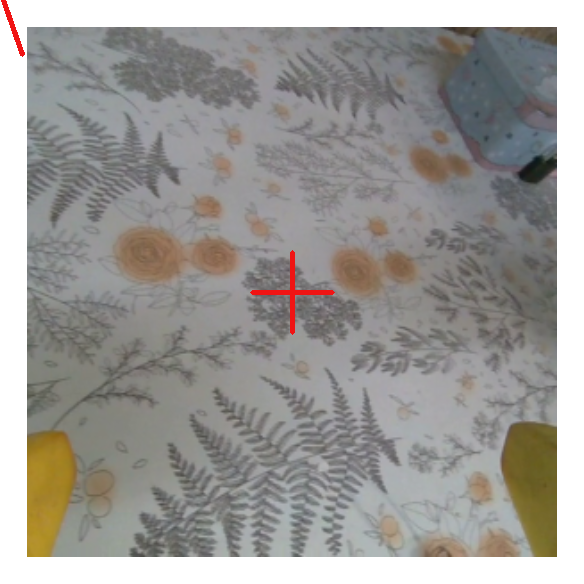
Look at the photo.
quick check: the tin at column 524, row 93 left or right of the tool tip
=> right
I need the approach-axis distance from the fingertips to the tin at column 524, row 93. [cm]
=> 37.1
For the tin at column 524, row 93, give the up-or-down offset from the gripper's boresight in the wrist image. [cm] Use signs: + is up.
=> 6.5
